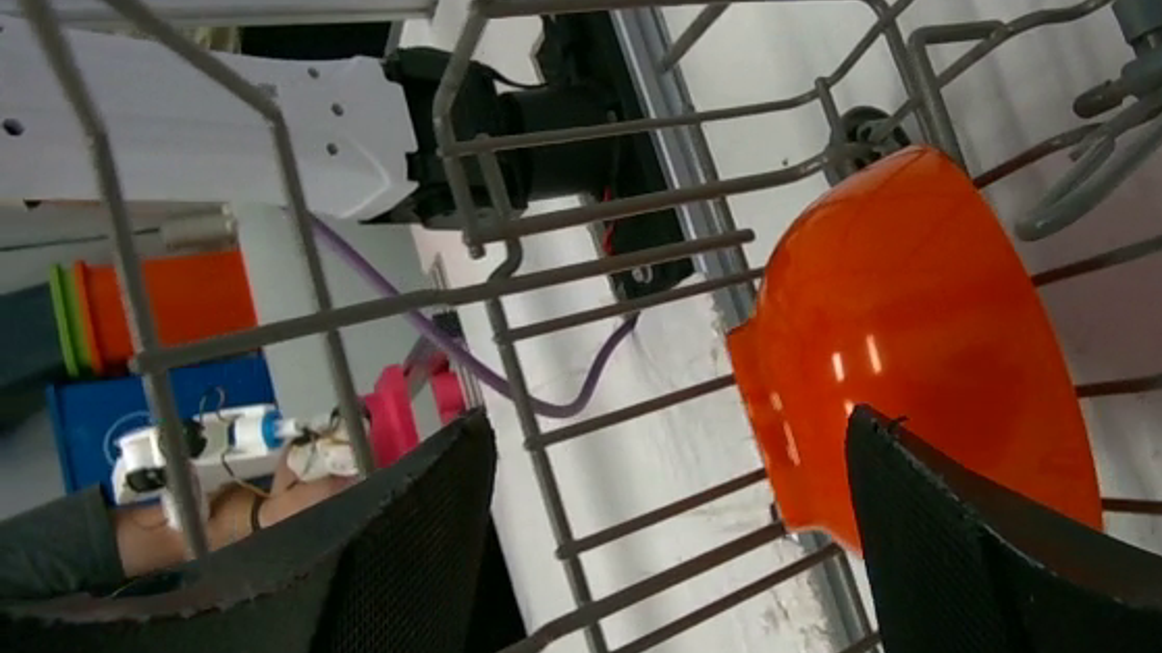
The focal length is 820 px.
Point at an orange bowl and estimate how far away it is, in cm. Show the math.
Pixel: (926, 327)
Edge pixels: (751, 422), (1051, 322)
Span in pixels = √((1051 - 751)² + (422 - 322)²) = 316 px
Physical span ≈ 6.6 cm
Distance from the camera = focal length · physical span / span in pixels = 820 · 6.6 / 316 = 17.1 cm
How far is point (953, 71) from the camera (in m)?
0.250
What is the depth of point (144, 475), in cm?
86.8
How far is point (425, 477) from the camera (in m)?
0.105
